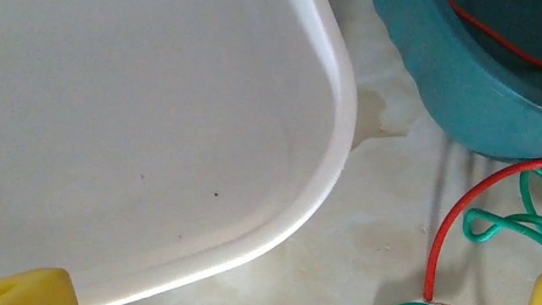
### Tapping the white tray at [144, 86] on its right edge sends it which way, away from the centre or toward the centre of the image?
away from the centre

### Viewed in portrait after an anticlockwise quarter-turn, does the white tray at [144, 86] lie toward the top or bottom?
bottom

